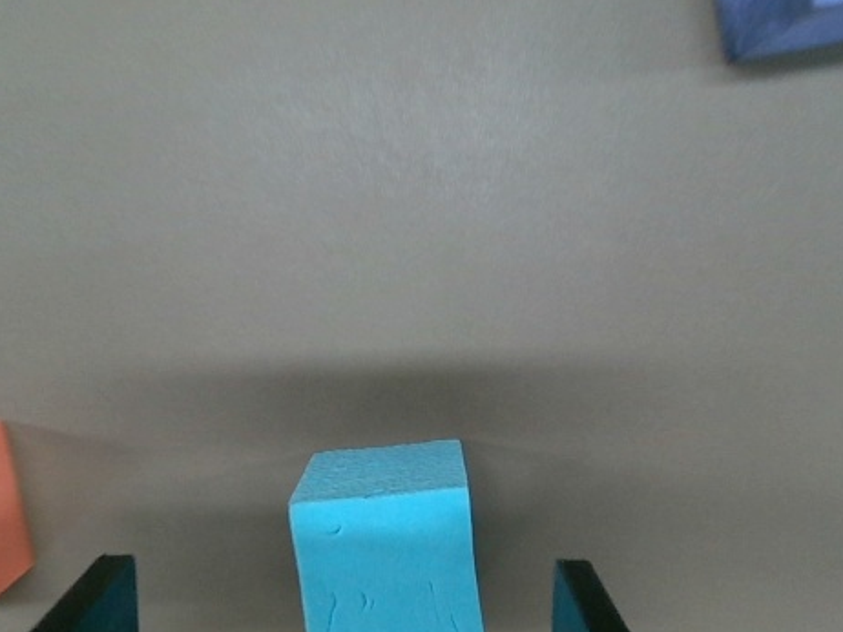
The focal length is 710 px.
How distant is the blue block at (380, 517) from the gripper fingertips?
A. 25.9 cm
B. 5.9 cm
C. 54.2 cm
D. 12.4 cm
B
